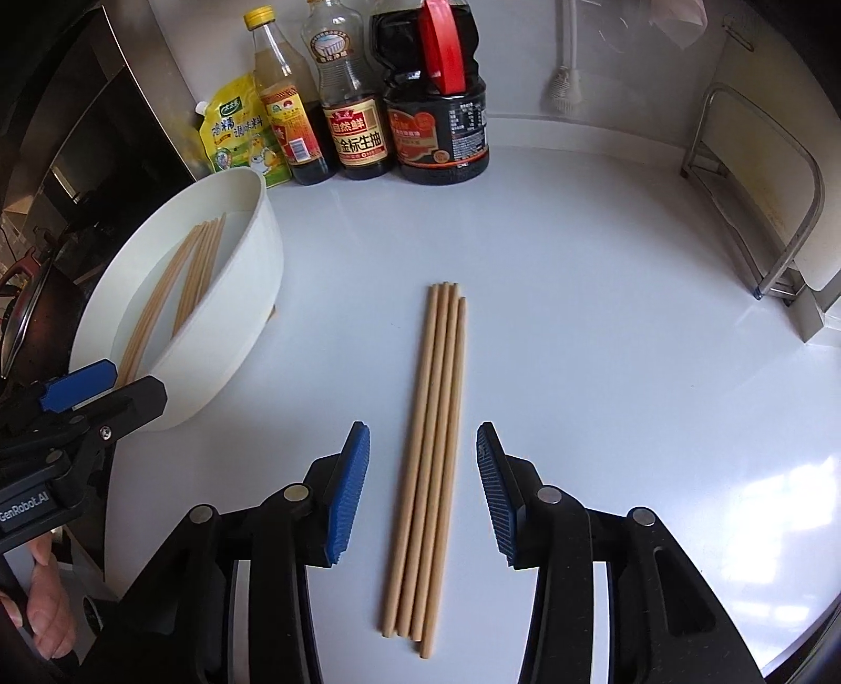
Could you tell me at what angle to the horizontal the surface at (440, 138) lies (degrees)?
89

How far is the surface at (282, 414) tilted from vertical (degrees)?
90

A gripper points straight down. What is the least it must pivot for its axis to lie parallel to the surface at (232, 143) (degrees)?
21

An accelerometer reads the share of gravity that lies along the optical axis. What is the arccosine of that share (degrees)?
31

